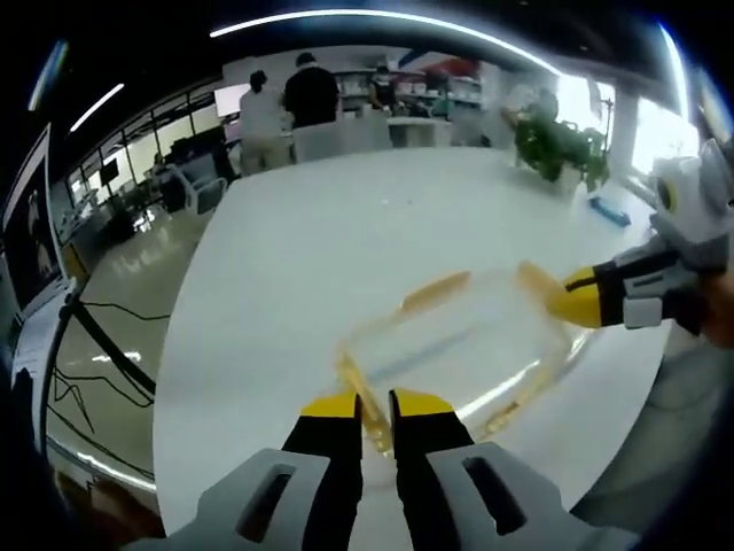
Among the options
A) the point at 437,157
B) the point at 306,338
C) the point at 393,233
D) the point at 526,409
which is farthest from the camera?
the point at 437,157

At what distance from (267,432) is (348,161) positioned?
0.928 meters

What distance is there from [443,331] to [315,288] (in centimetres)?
17.9

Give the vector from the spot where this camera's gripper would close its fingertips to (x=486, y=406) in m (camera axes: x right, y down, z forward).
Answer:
(0.105, 0.067, 0.056)

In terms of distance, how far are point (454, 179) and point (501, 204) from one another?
0.641 feet

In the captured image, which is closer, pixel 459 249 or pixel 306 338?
pixel 306 338

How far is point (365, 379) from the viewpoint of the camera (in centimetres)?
22.7

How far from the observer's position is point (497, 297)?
0.300 metres

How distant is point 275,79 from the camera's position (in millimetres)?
2581

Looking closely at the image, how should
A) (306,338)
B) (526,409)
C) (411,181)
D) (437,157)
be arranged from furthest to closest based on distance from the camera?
(437,157) > (411,181) > (306,338) > (526,409)

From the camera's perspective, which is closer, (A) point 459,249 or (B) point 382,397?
(B) point 382,397

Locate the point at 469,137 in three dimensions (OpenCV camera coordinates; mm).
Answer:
(789, -1149, 1655)

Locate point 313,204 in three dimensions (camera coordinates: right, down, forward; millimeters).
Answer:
(-144, -172, 554)

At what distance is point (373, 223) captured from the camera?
1.523 feet

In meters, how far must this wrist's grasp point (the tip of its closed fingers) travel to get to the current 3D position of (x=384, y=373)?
0.120

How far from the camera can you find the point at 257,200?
63.6 centimetres

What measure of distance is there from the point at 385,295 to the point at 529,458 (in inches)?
10.20

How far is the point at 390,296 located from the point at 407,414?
9.06 inches

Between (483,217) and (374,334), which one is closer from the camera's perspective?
(374,334)

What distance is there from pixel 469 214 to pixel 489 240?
105mm

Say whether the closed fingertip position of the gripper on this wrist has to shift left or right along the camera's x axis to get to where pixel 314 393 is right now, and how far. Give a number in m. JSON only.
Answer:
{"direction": "left", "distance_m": 0.056}

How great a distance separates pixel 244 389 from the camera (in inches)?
8.52

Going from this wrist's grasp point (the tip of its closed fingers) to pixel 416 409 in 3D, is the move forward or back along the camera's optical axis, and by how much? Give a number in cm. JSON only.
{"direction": "back", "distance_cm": 3.6}

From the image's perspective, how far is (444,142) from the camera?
252.6cm

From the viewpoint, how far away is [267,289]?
1.104ft

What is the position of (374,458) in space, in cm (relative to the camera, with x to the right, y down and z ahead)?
(0.0, 15.6, 16.6)

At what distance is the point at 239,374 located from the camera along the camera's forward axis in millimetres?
230
